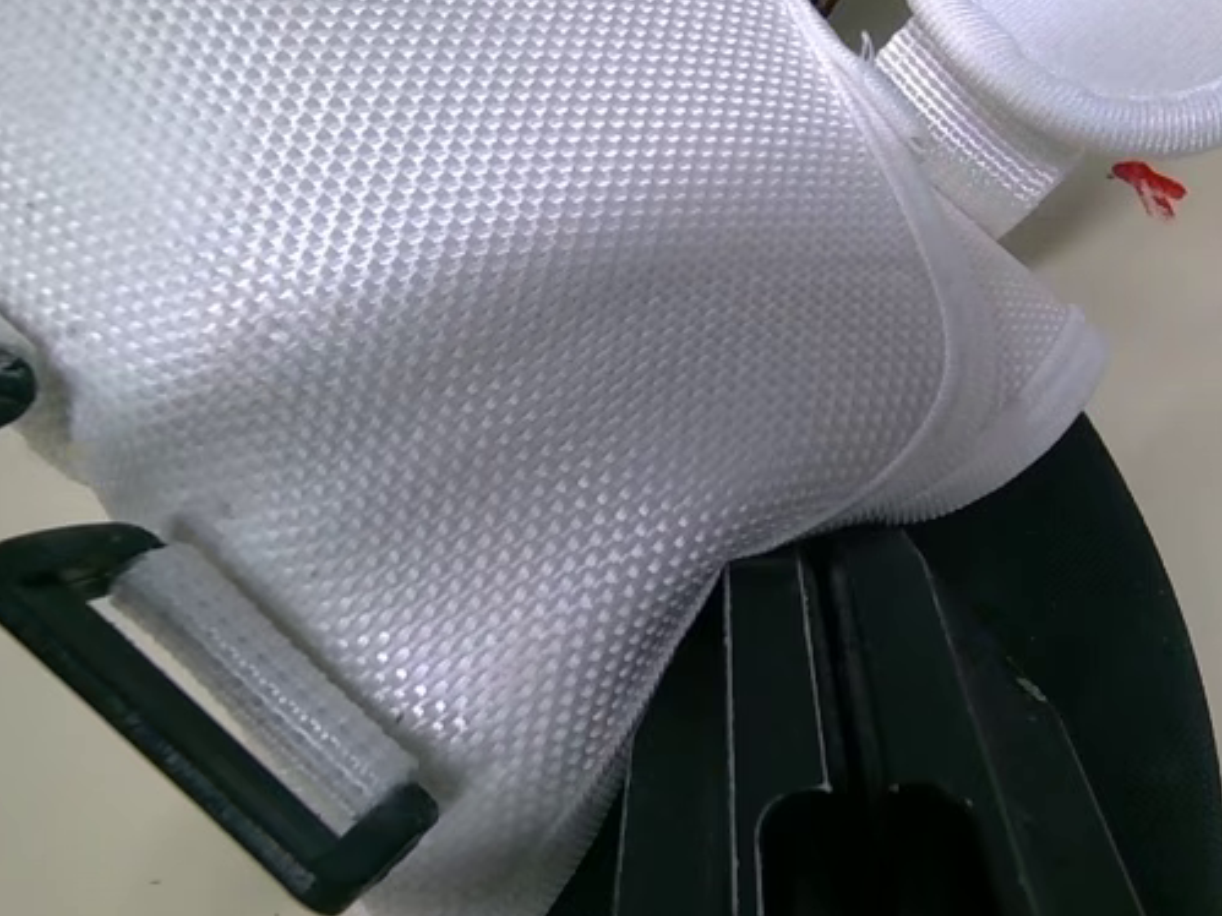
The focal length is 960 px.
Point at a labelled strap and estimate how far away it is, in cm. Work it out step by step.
Pixel: (326, 748)
Opposite edges: (133, 563), (380, 802)
Size in pixels = √((380 - 133)² + (802 - 563)²) = 344 px
Physical size ≈ 2.4 cm
Depth = focal length × physical size / size in pixels = 960 × 2.4 / 344 = 6.7 cm
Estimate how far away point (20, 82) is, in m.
0.074
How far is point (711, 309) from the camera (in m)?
0.082
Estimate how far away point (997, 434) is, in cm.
9.5
